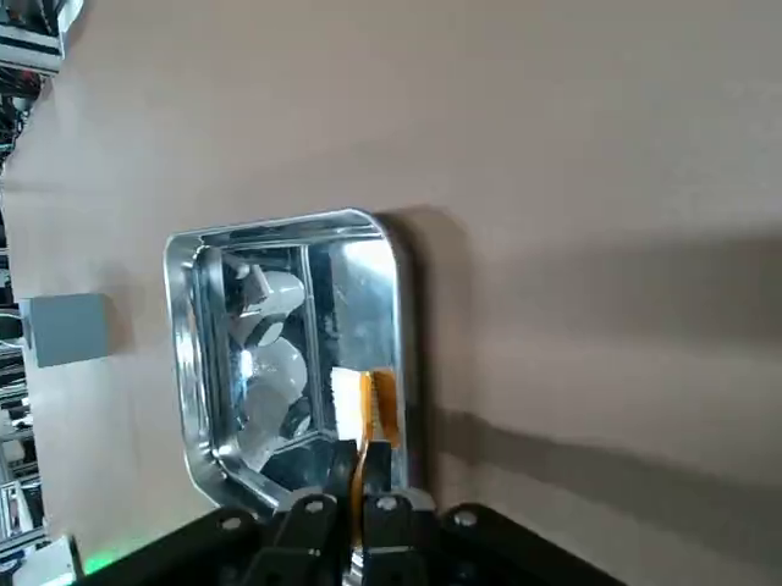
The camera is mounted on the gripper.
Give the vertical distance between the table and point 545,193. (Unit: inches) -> 0.0
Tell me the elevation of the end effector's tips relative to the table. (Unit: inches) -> 2.2
